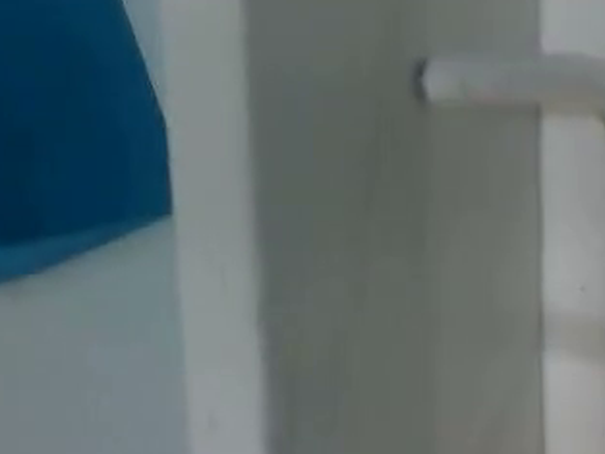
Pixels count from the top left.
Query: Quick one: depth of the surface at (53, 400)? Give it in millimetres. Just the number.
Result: 258
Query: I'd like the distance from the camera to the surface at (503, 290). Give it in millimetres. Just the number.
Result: 171
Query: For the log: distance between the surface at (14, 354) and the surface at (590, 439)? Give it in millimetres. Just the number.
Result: 135
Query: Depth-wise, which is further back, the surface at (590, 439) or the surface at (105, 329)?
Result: surface at (105, 329)
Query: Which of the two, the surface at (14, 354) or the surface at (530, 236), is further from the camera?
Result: surface at (14, 354)
